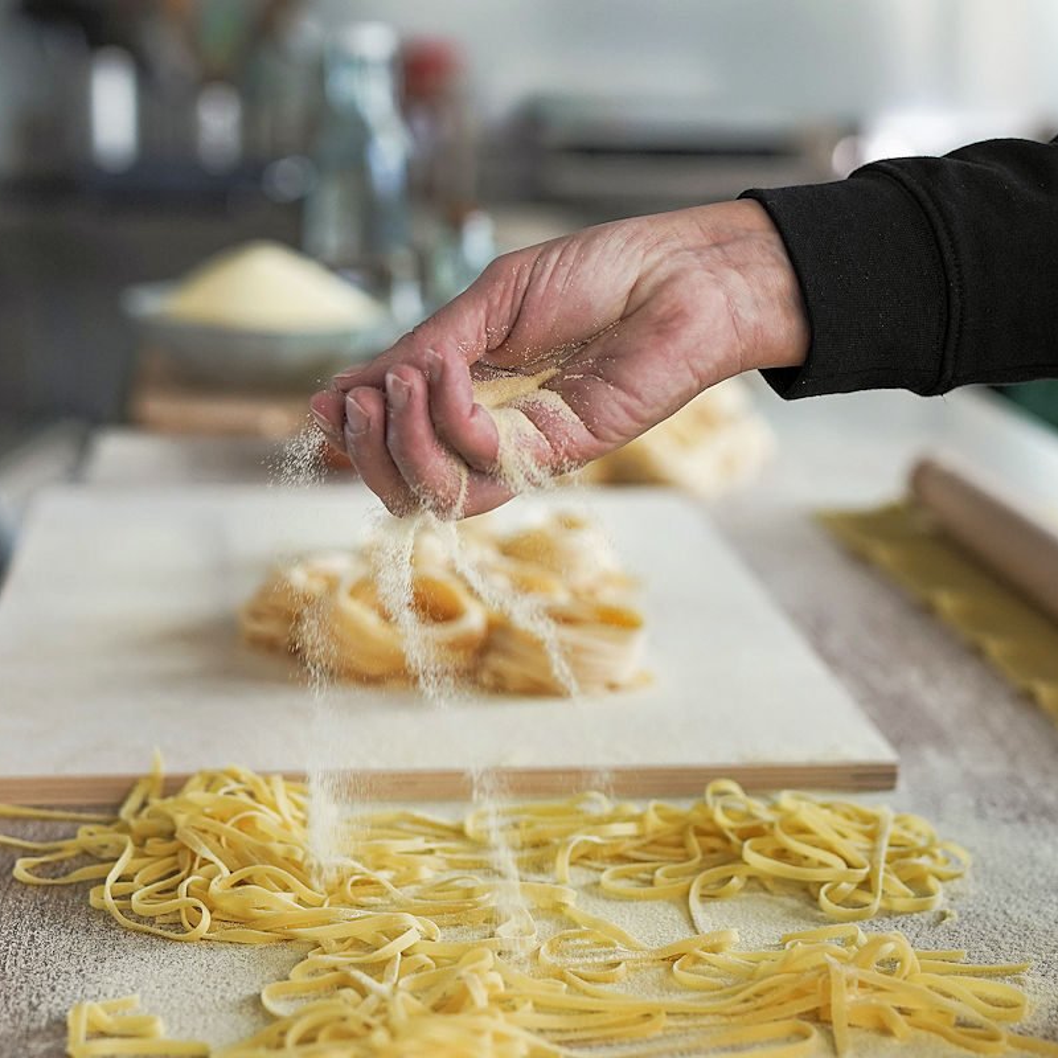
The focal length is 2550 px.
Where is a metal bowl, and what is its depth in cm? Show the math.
Location: (247, 347)
Endpoints: (136, 331), (394, 340)
Size in pixels = √((394 − 136)² + (340 − 331)²) = 258 px
Real size ≈ 18.9 cm
Depth = focal length × real size / size in pixels = 2550 × 18.9 / 258 = 186.8 cm
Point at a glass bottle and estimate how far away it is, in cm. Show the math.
Location: (363, 172)
Endpoints: (353, 25), (401, 320)
Size in pixels = √((401 − 353)² + (320 − 25)²) = 299 px
Real size ≈ 25.6 cm
Depth = focal length × real size / size in pixels = 2550 × 25.6 / 299 = 218.3 cm
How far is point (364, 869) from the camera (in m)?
1.177
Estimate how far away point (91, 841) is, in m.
1.202
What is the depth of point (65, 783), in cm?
124.9
